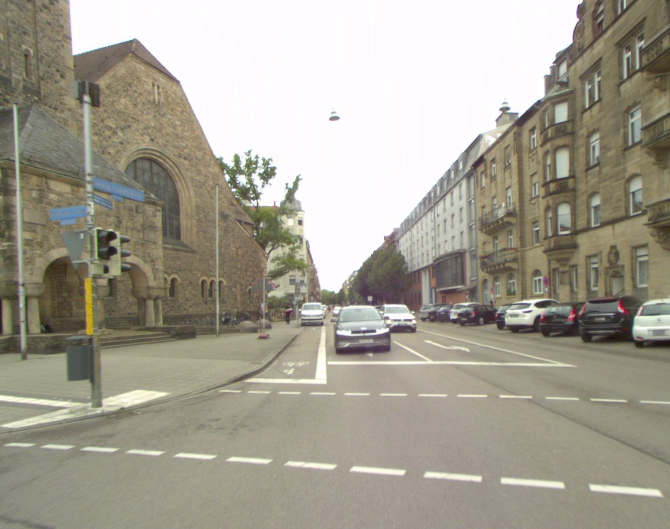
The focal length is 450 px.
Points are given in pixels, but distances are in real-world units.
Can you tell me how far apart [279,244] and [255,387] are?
2321 inches

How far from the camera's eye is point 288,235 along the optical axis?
66862 millimetres

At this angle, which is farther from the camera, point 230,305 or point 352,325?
point 230,305

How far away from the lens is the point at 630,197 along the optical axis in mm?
23007

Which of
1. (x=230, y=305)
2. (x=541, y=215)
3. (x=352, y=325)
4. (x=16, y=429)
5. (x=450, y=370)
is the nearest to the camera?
(x=16, y=429)

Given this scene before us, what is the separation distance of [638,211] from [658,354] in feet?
47.3

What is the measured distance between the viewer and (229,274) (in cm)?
3979

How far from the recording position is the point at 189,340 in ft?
72.3

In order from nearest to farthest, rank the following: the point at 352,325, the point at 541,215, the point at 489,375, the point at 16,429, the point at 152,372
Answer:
the point at 16,429
the point at 489,375
the point at 152,372
the point at 352,325
the point at 541,215

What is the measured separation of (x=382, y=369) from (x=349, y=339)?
9.83 ft

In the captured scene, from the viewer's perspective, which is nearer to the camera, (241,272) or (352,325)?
(352,325)

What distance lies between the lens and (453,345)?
17906mm

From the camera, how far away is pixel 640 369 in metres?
10.2

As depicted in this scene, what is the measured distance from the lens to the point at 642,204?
2353cm

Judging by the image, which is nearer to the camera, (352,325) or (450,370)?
(450,370)

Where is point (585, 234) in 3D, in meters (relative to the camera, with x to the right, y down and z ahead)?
(15.44, -1.83, 26.84)

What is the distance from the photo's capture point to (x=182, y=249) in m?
35.0

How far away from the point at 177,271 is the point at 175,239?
8.87 ft

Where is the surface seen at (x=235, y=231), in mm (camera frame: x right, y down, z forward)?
(-8368, -2617, 41093)

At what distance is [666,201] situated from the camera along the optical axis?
20.2 metres

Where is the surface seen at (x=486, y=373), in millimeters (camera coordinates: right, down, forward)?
(3754, 2666, 10605)

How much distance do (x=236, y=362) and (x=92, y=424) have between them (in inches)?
247

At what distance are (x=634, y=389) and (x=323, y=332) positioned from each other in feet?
72.7
